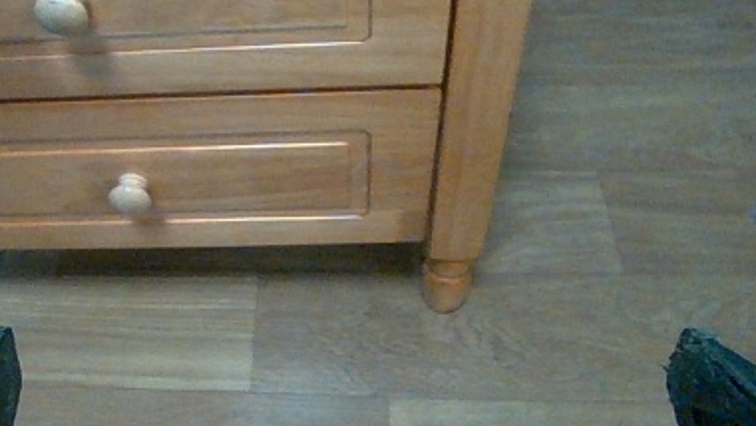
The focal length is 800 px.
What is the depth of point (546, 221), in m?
0.668
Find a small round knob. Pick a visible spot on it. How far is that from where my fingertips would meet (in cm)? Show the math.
Where the fingertips would meet: at (325, 348), depth ≈ 10.0 cm
Small round knob: at (60, 10), depth ≈ 37.2 cm
Ahead = object depth − fingertip depth = 37.2 − 10.0 = 27.2 cm
Right of the fingertips ≈ -10.3 cm
Down from the fingertips ≈ -9.8 cm
Distance = √(ahead² + right² + down²) = √(27.2² + (-10.3)² + (-9.8)²) = 30.7 cm
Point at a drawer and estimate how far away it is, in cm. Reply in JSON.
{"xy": [247, 170], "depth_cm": 48.5}
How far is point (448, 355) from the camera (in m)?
0.598
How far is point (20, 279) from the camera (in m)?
0.679
